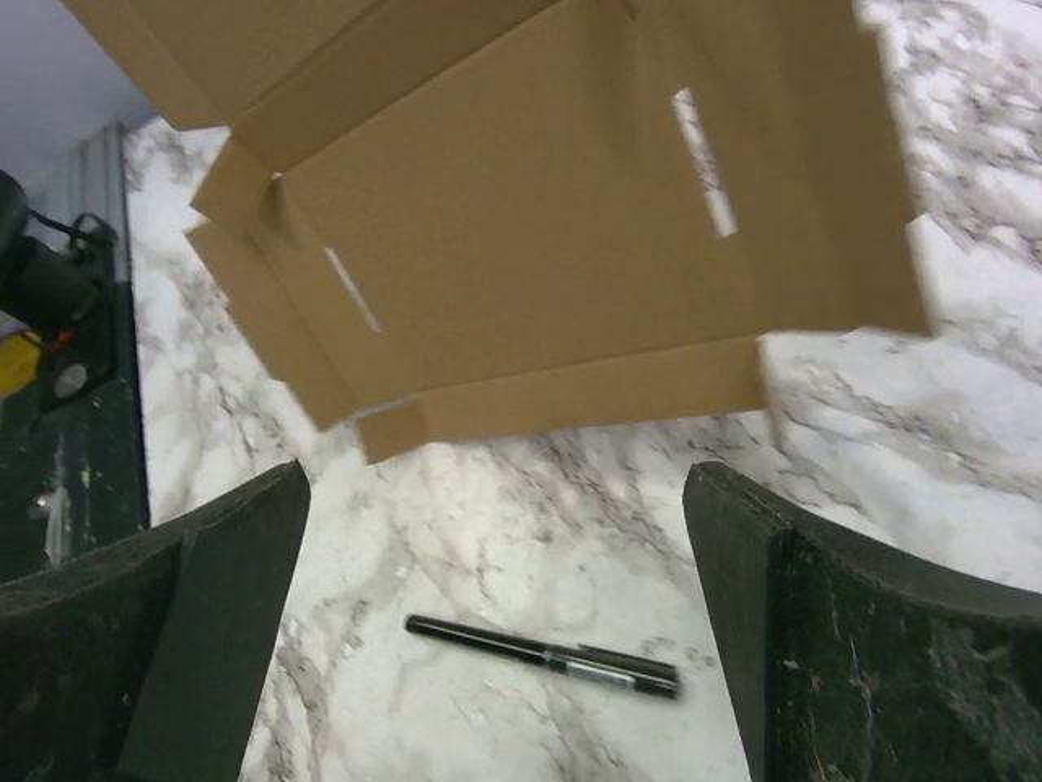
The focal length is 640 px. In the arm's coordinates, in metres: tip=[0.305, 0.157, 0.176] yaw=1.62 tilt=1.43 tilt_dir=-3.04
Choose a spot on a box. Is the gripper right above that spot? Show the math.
Box: at (461, 240)
Where the gripper would land: (627, 614)
Offset right in the picture ≈ -0.038 m
Offset up in the picture ≈ 0.137 m
Picture right, in the arm's axes = (cos(yaw), sin(yaw)) = (cos(1.62), sin(1.62)) = (-0.049, 0.999)
Picture up, in the arm's axes = (-sin(yaw), cos(yaw)) = (-0.999, -0.049)
Move = offset right × picture right + offset up × picture up = -0.038 × (-0.049, 0.999) + 0.137 × (-0.999, -0.049) = (-0.135, -0.045) m
Target = tip + move = (0.305, 0.157) + (-0.135, -0.045) = (0.170, 0.112) m
Length of the move = √((-0.135)² + (-0.045)²) = 0.142 m
Lined up (within 0.02 m)? 0.142 ≥ 0.02, so no
